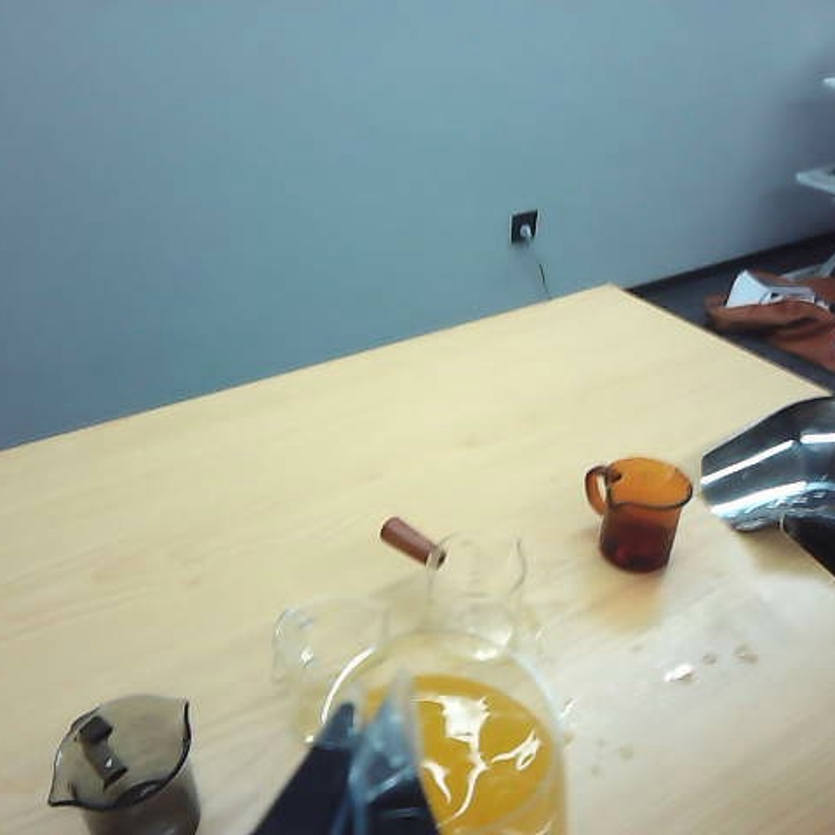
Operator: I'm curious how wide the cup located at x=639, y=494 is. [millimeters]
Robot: 55mm
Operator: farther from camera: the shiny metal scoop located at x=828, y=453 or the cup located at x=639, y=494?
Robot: the shiny metal scoop
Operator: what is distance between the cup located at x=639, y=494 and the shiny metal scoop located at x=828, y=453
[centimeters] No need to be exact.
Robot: 21cm
